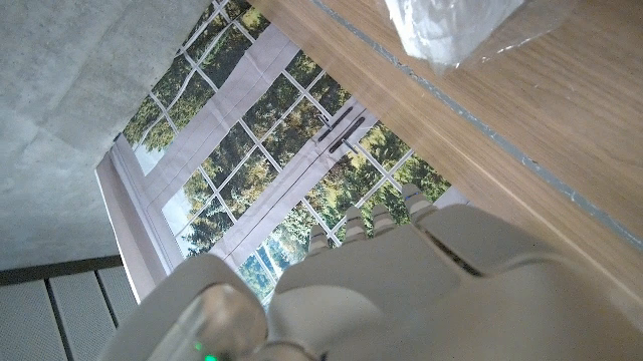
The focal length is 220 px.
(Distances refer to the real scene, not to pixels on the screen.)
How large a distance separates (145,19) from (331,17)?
78.4 centimetres

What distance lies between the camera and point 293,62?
700 mm

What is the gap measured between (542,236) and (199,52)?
3.503 ft

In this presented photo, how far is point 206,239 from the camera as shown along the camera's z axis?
0.692 m

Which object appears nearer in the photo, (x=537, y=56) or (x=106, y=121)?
(x=537, y=56)

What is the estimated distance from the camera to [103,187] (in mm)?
871

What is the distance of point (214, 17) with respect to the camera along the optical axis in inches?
32.81

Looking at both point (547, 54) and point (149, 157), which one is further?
point (149, 157)

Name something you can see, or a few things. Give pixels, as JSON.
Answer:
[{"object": "wrap", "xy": [447, 30]}]

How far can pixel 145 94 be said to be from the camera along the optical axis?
0.888 m

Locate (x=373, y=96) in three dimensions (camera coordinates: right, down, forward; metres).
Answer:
(0.127, -0.185, 0.501)

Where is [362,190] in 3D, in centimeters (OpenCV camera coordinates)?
(11.7, 0.9, 57.5)

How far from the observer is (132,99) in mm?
887

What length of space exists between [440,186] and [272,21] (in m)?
0.677

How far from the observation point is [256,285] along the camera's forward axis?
2.032 ft

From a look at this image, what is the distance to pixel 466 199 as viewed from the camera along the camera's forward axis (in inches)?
19.90

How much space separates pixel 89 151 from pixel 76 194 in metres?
0.212

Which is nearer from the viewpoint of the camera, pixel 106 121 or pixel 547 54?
pixel 547 54
